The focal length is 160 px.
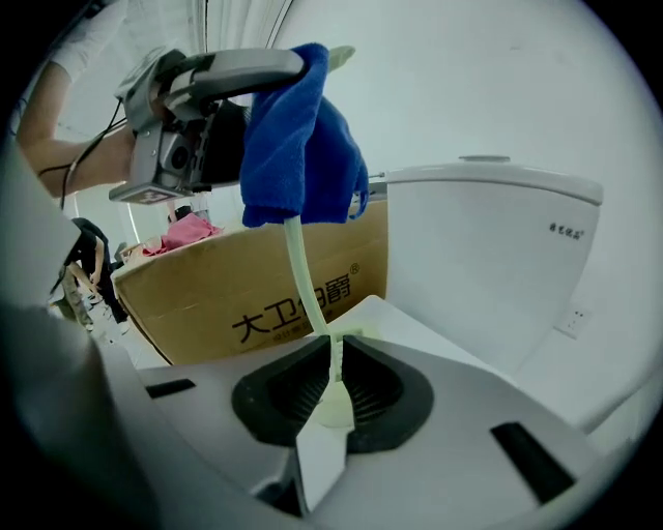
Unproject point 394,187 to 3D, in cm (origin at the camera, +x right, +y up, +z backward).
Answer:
(12.0, 14.6, -28.2)

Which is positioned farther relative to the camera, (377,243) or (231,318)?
(377,243)

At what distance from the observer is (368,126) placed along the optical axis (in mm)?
501

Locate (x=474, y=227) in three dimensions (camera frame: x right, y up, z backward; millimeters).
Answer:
(203, 49, -176)

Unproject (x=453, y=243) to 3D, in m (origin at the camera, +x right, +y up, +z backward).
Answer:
(0.192, 0.028, -0.214)

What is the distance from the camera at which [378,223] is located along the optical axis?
46.1 cm

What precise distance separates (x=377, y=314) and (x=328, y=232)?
0.23m

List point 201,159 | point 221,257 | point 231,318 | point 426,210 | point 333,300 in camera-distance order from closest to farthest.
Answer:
point 201,159, point 426,210, point 221,257, point 231,318, point 333,300

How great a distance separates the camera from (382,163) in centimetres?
51.2

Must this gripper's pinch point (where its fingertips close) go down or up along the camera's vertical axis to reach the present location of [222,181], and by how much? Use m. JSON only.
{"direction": "up", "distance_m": 0.129}

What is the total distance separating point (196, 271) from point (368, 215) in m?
0.44

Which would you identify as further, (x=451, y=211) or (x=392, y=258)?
(x=392, y=258)

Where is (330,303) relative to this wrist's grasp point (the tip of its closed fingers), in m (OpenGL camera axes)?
(-0.001, -0.076, -0.356)

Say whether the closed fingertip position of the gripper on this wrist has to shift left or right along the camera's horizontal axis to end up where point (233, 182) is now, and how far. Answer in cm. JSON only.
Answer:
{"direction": "left", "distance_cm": 9.0}

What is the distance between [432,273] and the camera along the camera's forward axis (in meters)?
0.26

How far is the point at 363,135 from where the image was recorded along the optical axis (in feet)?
1.77

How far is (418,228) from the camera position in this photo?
266 millimetres

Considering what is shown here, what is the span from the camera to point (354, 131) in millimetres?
570

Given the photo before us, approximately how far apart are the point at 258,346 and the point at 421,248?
47.3cm

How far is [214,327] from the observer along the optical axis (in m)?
0.30

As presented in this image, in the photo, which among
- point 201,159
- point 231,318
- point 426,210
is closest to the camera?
point 201,159

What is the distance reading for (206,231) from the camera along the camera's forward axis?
361 millimetres

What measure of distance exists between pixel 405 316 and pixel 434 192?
0.24 metres

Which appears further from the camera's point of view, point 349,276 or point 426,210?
point 349,276

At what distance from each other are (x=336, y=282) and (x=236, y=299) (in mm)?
264

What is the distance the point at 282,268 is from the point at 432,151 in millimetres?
519

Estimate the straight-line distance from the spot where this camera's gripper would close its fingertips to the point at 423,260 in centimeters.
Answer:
25.2
